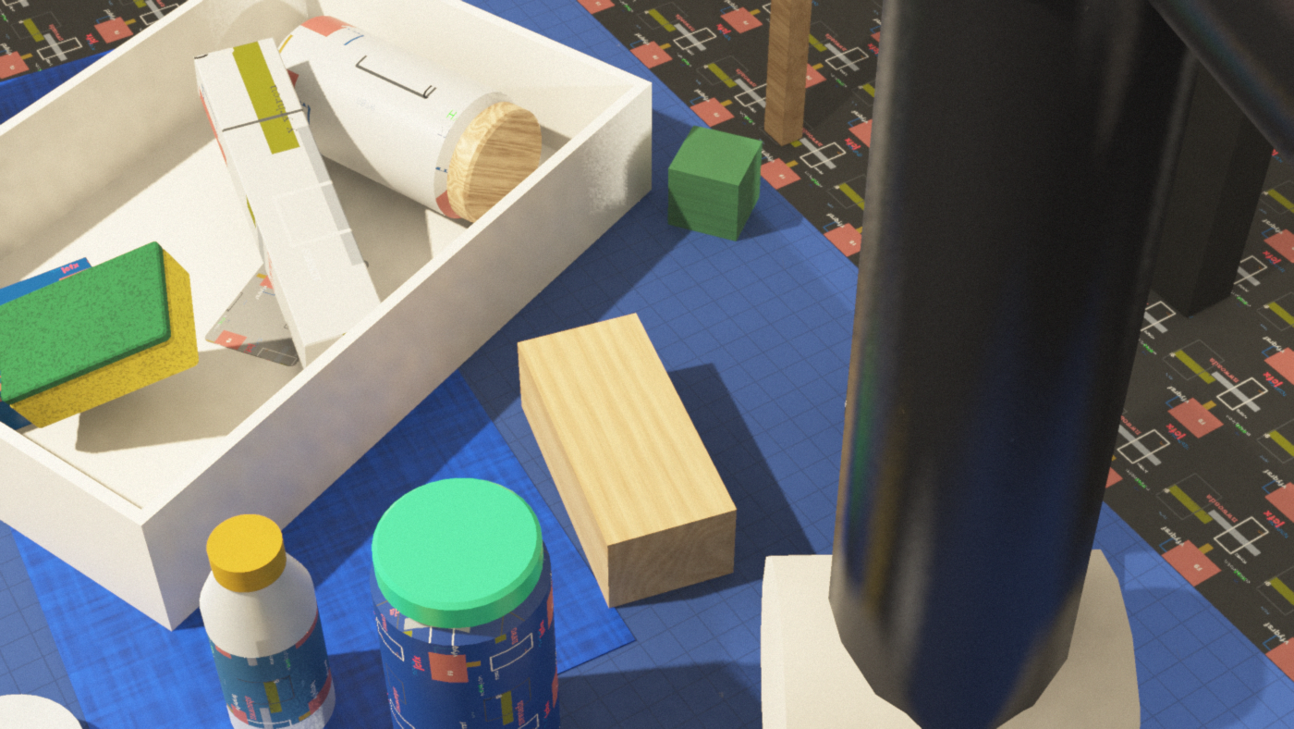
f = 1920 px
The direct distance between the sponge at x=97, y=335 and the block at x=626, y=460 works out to twenty-six centimetres.
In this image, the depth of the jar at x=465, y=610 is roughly seventy-one centimetres.
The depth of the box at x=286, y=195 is ninety-nine centimetres.
